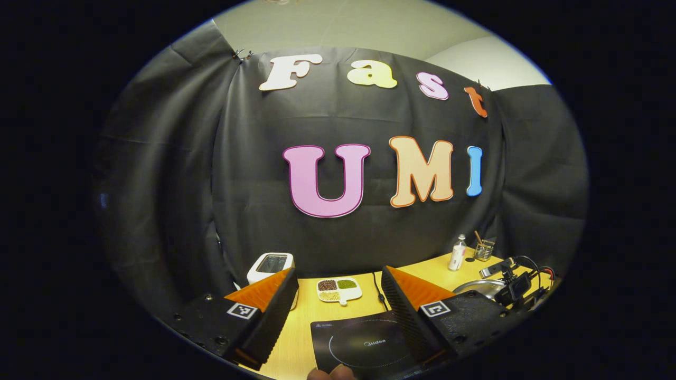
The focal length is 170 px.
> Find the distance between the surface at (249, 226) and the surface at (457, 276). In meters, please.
0.878 m
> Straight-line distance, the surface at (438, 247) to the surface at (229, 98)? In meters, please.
1.272 m
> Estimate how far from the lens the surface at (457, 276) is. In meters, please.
0.472 m
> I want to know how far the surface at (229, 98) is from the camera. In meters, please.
0.536 m
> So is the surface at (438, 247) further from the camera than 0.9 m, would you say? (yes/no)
no
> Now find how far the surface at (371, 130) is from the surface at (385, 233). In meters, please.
0.455 m
